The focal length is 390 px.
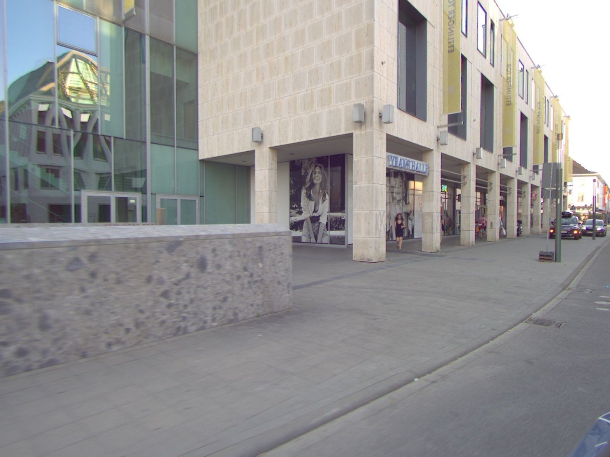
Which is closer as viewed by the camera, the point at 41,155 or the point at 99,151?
the point at 41,155

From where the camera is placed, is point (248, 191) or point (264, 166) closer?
point (264, 166)

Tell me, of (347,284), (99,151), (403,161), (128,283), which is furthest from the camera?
(99,151)

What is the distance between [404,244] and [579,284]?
9520mm

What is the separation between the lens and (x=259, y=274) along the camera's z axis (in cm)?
604

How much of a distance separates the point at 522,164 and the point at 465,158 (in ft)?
36.5

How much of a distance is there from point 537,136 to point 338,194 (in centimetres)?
2302

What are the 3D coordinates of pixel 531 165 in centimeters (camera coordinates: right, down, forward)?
(1819, -489, 3129)

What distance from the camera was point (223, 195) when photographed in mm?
20077

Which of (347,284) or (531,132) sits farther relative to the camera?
(531,132)

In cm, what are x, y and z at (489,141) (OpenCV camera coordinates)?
(1112, -503, 2337)

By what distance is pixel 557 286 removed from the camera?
895cm

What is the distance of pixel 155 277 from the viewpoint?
15.5 ft

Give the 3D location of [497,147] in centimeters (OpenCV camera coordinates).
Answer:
(1174, -474, 2368)

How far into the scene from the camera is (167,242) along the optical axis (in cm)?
483

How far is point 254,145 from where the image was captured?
53.3 ft

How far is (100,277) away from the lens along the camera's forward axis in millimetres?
4249

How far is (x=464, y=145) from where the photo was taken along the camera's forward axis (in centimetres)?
1901

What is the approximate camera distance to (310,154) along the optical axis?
59.4ft

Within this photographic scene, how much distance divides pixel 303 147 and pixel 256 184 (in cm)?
249

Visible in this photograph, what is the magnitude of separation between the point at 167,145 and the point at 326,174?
7.39m

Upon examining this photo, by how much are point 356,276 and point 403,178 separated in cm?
1300

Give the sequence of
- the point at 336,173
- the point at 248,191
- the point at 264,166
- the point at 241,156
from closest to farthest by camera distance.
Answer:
the point at 264,166 < the point at 336,173 < the point at 241,156 < the point at 248,191
